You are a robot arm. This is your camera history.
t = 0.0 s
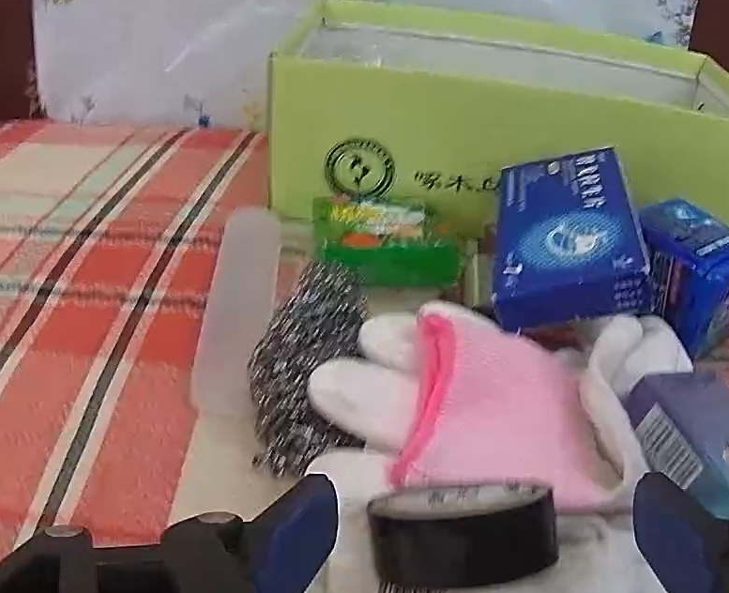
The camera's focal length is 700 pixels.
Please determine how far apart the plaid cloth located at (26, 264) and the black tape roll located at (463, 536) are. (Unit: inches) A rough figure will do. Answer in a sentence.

The segment joining the plaid cloth located at (26, 264) and the black tape roll located at (463, 536) has a length of 11 inches.

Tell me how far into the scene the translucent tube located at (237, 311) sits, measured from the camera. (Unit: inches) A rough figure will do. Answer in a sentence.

The translucent tube located at (237, 311) appears at a camera distance of 11 inches.

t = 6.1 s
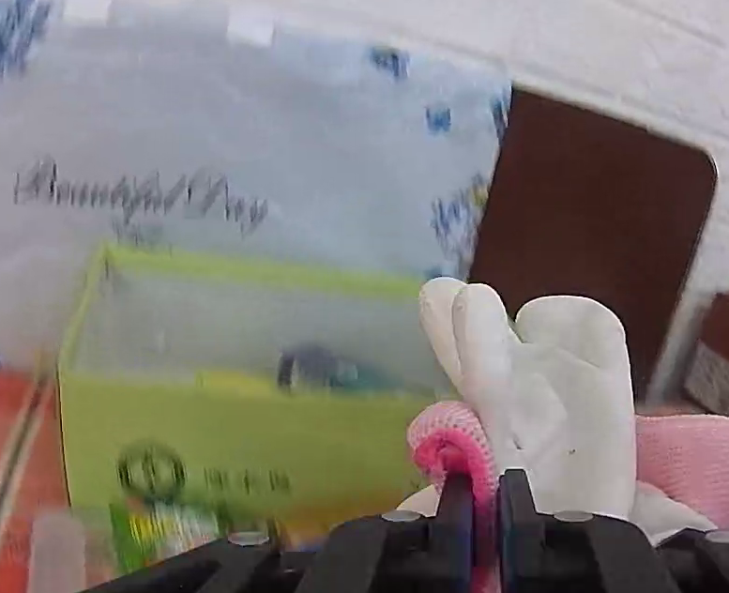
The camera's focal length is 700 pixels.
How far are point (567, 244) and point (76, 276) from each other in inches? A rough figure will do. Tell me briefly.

The estimated distance from point (76, 276) to point (567, 244) is 14 inches.

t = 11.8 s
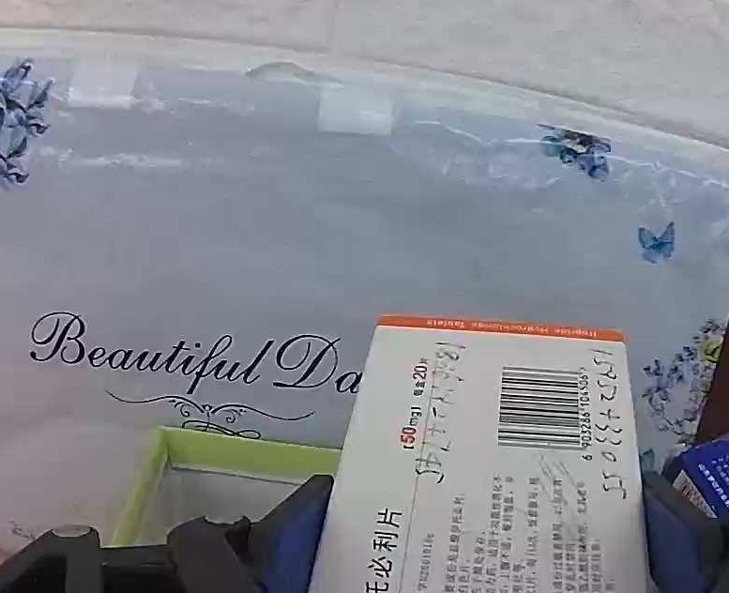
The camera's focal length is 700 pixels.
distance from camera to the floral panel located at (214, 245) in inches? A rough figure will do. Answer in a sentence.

From where the picture was taken, the floral panel located at (214, 245) is about 11 inches away.

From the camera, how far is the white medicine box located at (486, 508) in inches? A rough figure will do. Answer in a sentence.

Along the camera's viewing axis, the white medicine box located at (486, 508) is 5 inches out.

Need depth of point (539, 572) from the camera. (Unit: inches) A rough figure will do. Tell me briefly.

Point (539, 572) lies at roughly 5 inches from the camera.

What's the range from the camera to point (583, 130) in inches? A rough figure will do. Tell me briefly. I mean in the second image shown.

The camera sees point (583, 130) at a depth of 19 inches.

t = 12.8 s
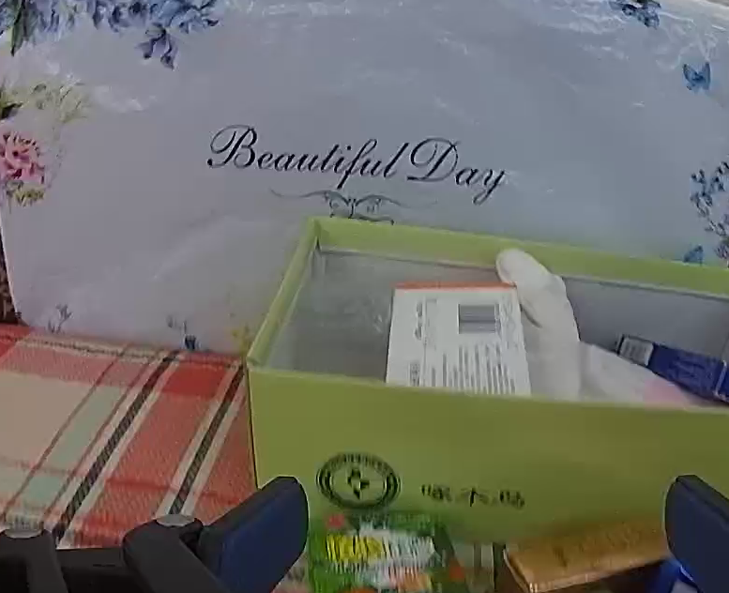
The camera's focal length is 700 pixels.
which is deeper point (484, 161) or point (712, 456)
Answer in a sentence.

Depth comparison of point (484, 161) and point (712, 456): the farther is point (484, 161).

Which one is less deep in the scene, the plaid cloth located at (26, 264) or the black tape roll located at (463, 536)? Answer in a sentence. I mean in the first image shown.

Of the plaid cloth located at (26, 264) and the black tape roll located at (463, 536), the one in front from the camera's view is the black tape roll.

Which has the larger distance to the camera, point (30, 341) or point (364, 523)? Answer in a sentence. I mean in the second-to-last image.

Of point (30, 341) and point (364, 523), the camera is farther from point (30, 341).

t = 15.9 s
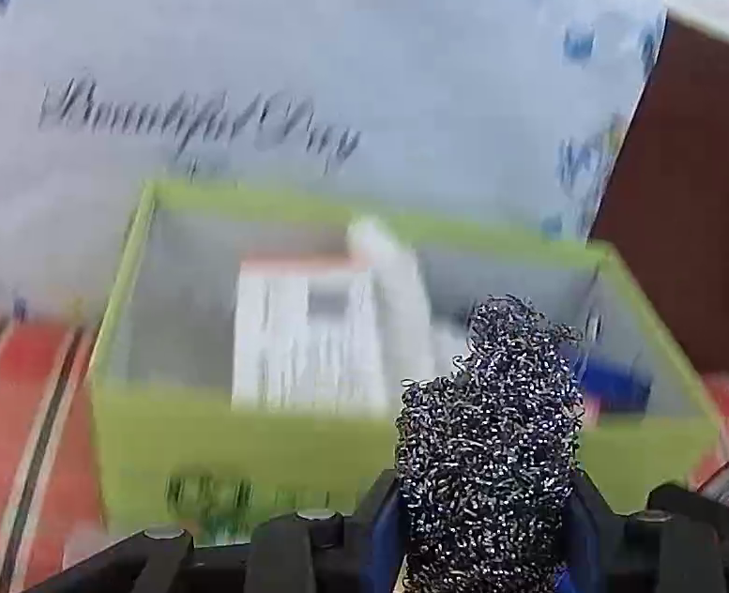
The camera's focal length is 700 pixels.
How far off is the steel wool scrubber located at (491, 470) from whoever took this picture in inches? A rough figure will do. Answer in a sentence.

Seen from the camera, the steel wool scrubber located at (491, 470) lies at a depth of 5 inches.

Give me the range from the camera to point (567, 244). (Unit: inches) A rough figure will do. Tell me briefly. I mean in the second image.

From the lens, point (567, 244) is about 20 inches away.

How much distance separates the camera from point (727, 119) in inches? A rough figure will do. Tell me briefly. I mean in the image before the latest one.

The camera sees point (727, 119) at a depth of 14 inches.

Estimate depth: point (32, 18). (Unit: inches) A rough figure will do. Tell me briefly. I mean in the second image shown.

The camera is separated from point (32, 18) by 15 inches.

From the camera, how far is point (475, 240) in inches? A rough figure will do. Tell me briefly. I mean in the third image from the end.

The photo places point (475, 240) at a depth of 11 inches.

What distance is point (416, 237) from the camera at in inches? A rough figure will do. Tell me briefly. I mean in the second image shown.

Measured from the camera, point (416, 237) is 19 inches away.

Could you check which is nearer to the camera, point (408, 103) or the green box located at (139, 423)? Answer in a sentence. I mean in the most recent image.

Measured from the camera, the closer of point (408, 103) and the green box located at (139, 423) is the green box located at (139, 423).

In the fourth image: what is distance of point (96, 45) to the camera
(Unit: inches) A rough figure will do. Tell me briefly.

The photo places point (96, 45) at a depth of 15 inches.

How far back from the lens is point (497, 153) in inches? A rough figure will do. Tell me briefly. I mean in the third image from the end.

Looking through the camera, point (497, 153) is about 11 inches away.

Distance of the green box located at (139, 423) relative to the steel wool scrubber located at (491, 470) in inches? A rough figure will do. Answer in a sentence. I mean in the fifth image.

Between the steel wool scrubber located at (491, 470) and the green box located at (139, 423), the distance is 6 inches.

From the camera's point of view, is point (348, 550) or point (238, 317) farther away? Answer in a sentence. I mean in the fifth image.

Checking point (238, 317) against point (348, 550), the farther from the camera turns out to be point (238, 317).

